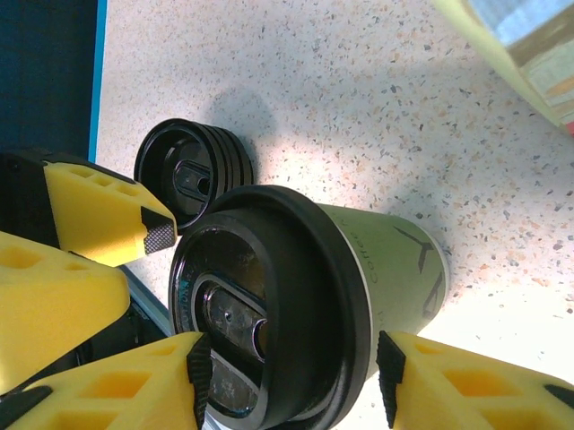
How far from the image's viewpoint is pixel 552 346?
15.1 cm

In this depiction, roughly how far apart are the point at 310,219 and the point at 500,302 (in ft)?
0.39

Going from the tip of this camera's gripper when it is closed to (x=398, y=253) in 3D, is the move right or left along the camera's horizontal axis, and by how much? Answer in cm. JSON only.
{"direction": "right", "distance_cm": 4.1}

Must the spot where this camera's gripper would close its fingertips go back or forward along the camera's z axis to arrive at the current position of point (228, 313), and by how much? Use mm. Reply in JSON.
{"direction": "forward", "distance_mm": 26}

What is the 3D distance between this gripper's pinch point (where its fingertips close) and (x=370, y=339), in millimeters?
23

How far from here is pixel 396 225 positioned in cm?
15.8

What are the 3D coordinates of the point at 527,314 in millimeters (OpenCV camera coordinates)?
(108, 44, 157)

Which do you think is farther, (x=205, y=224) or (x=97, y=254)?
(x=97, y=254)

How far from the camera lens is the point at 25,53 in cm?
54.4

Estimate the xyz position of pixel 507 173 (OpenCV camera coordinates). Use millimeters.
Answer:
(102, -21, 162)

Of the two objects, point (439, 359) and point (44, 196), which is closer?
point (439, 359)

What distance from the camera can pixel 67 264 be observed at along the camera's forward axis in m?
0.10

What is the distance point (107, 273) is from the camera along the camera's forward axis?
10.5cm

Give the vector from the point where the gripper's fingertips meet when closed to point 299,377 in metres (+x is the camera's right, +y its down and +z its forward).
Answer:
(0.001, 0.008, 0.000)

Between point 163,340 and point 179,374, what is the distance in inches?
0.55

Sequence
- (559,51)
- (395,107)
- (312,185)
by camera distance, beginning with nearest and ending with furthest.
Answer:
(559,51) < (395,107) < (312,185)

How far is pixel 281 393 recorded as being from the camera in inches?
3.62

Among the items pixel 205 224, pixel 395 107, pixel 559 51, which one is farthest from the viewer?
pixel 395 107

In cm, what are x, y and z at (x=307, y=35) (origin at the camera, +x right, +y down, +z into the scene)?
(1.3, -13.0, 24.7)

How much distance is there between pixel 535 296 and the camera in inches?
6.09

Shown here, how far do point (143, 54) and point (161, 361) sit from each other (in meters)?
0.47

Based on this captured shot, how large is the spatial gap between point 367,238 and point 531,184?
0.296 ft

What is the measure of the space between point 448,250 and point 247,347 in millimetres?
120

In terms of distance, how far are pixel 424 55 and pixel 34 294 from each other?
20.1cm

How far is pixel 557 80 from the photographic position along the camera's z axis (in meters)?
0.07

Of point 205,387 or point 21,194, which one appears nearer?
point 205,387

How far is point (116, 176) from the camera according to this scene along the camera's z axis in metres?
0.17
